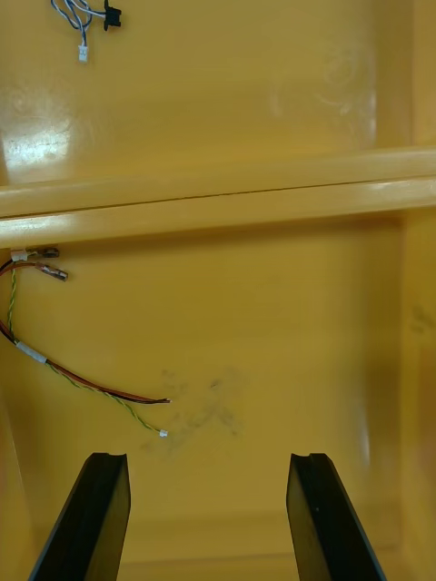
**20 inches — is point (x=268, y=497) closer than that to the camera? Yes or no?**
Yes.

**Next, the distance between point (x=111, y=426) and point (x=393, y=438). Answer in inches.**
8.5

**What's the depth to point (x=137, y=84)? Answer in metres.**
0.227

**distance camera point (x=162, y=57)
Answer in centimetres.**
22.4

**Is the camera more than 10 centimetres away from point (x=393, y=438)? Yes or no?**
Yes.

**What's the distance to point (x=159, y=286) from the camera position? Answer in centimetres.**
25.2

